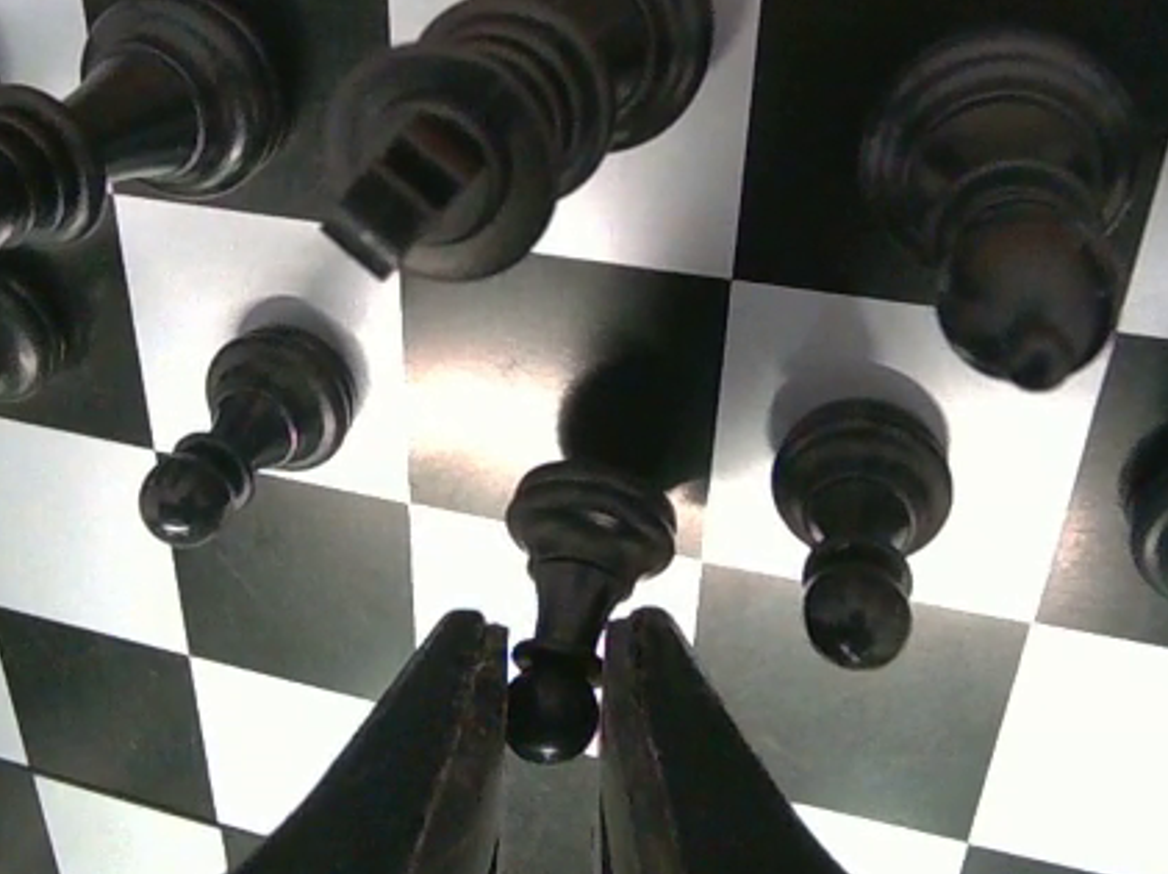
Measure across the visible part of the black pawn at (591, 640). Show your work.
Physical size ≈ 2.3 cm
Edge pixels: (590, 467), (593, 736)
Apparent size = √((593 - 590)² + (736 - 467)²) = 269 px
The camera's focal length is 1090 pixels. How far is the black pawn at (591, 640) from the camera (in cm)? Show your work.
Depth = focal length × physical size / apparent size = 1090 × 2.3 / 269 = 9.3 cm
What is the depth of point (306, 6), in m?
0.096
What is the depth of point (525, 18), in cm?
6.4
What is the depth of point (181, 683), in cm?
14.1
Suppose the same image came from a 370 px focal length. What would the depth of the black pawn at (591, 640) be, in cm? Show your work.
Depth = focal length × physical size / apparent size = 370 × 2.3 / 269 = 3.2 cm
